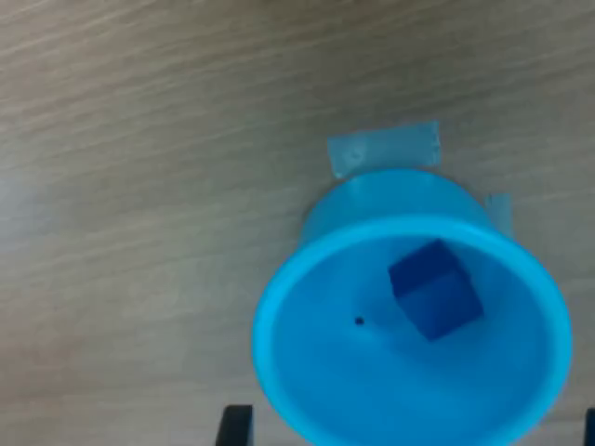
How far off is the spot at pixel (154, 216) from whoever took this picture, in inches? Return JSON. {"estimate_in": 10.0}
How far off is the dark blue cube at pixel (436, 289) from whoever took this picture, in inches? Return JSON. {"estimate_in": 8.5}
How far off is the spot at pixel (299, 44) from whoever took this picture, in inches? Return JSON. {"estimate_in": 8.5}
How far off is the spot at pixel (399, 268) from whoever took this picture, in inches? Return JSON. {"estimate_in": 9.4}
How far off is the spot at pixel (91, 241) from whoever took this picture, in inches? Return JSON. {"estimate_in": 10.3}
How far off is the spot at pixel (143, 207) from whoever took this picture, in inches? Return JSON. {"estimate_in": 9.9}
